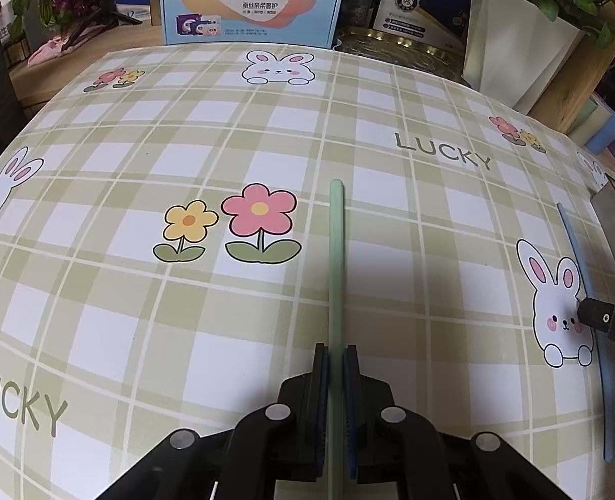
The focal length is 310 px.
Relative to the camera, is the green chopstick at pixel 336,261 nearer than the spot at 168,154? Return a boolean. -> true
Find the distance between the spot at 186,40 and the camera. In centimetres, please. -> 38.5cm
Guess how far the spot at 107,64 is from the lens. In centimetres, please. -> 29.0cm
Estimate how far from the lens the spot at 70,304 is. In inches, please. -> 5.0in
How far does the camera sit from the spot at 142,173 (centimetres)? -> 17.9cm
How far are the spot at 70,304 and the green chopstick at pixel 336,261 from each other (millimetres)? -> 146mm
